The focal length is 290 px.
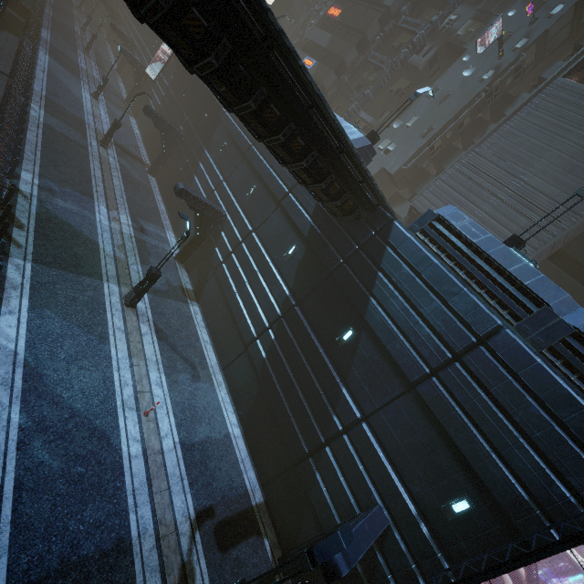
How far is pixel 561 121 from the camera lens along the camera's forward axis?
19.7 metres

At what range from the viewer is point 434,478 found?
970cm

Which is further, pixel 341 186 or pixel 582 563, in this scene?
pixel 341 186

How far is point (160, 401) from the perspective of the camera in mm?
11188

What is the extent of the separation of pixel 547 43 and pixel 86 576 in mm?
42456

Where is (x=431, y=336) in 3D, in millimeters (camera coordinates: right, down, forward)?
(5090, 1619, 10680)

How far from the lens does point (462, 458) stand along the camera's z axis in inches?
372

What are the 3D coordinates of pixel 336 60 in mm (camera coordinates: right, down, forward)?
(4883, -25523, 32219)

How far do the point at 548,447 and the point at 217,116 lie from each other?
2782cm

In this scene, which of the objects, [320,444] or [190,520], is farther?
[320,444]

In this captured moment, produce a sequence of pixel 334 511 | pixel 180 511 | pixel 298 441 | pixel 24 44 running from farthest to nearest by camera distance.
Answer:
1. pixel 24 44
2. pixel 298 441
3. pixel 334 511
4. pixel 180 511

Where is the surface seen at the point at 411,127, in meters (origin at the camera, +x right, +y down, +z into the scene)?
(11.37, -15.73, 27.89)

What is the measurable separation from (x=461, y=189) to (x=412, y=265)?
14.9m

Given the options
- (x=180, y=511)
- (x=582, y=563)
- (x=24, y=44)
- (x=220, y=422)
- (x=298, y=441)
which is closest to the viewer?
(x=582, y=563)

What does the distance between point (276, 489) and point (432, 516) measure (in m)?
6.30

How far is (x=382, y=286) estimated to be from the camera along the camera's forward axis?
12.2 m

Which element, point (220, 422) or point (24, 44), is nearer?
point (220, 422)

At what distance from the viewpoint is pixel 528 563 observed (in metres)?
7.58

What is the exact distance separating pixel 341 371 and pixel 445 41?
1350 inches

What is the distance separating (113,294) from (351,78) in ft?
109

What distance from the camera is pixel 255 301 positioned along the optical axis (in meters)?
16.1

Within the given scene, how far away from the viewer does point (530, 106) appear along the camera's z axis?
21.1 m

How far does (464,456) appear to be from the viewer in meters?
9.30
